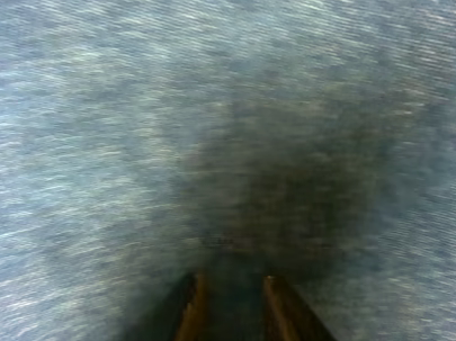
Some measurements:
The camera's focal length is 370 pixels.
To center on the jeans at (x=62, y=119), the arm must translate left.
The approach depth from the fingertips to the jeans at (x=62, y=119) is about 19mm.
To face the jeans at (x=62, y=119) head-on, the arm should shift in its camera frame up.
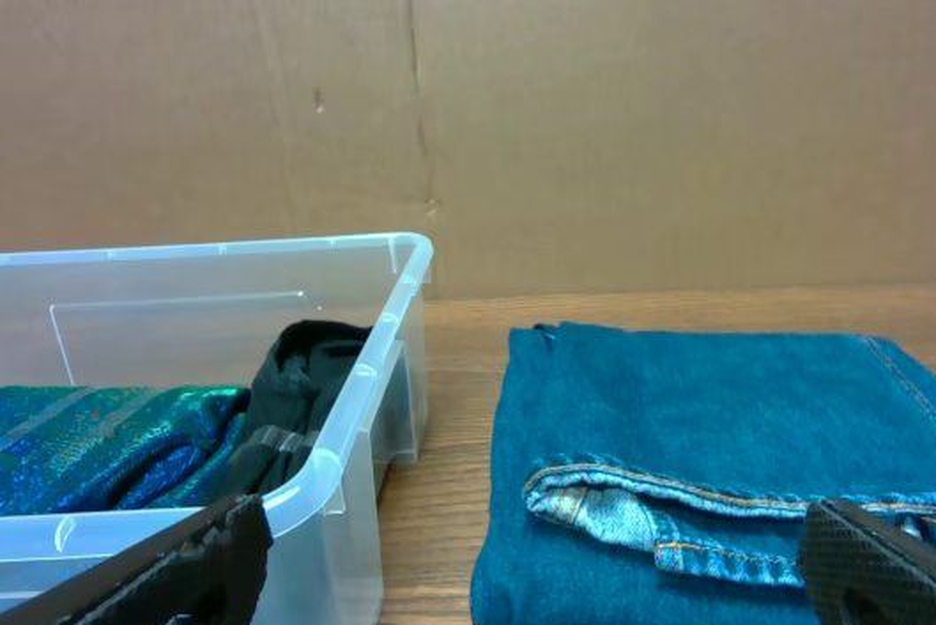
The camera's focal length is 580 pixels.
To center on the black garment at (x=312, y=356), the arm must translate left.
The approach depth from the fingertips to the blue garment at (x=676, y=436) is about 202mm.
